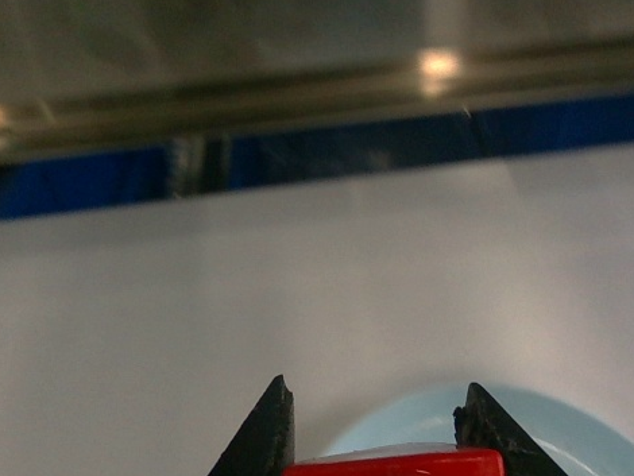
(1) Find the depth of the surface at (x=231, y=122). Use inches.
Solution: 12.8in
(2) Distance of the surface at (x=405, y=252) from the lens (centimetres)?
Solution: 30.7cm
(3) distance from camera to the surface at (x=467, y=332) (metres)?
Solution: 0.272m
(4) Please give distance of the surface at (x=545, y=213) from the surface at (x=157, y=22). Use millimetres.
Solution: 232mm
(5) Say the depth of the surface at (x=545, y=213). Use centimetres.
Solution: 31.8cm
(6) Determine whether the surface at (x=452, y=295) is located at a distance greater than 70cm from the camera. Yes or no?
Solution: No
